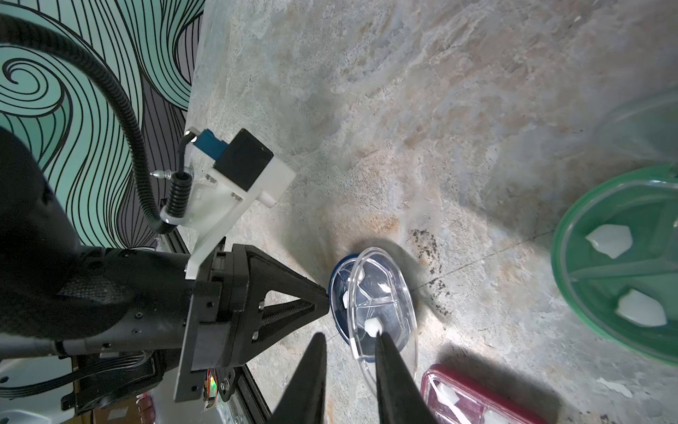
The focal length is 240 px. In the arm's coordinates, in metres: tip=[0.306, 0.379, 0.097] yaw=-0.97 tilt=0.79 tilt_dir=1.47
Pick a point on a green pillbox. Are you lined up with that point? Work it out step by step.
Green pillbox: at (562, 257)
Going straight down, the gripper lands at: (425, 289)
Error right in the image ≈ 0.070 m
Error up in the image ≈ 0.032 m
Image right, in the arm's axes = (cos(yaw), sin(yaw)) = (cos(-0.97), sin(-0.97)) = (0.565, -0.825)
Image up, in the arm's axes = (-sin(yaw), cos(yaw)) = (0.825, 0.565)
Move = error right × image right + error up × image up = 0.070 × (0.565, -0.825) + 0.032 × (0.825, 0.565) = (0.066, -0.040) m
Target = tip + move = (0.306, 0.379) + (0.066, -0.040) = (0.372, 0.339) m
Distance to move = √(0.066² + (-0.040)²) = 0.077 m
Lined up (within 0.02 m)? 0.077 ≥ 0.02, so no
